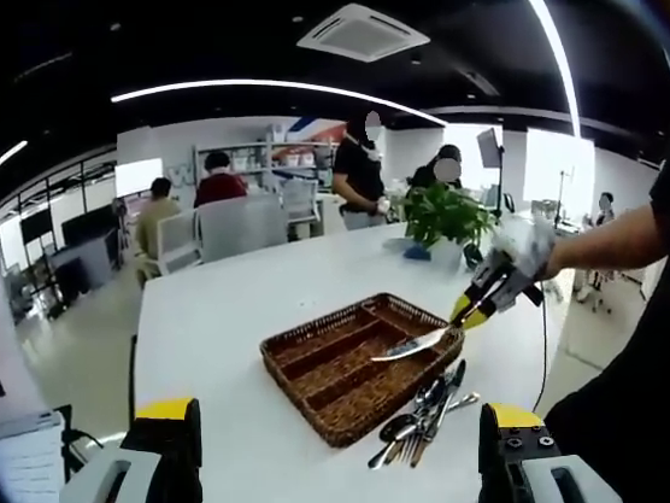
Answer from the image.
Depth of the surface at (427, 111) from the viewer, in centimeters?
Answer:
510 centimeters
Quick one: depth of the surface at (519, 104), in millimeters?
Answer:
3106 millimeters
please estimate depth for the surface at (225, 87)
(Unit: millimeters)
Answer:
3826 millimeters
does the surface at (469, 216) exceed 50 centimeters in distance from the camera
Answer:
yes
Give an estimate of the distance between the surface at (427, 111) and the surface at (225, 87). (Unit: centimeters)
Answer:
440 centimeters
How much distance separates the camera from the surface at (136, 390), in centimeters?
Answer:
34 centimeters
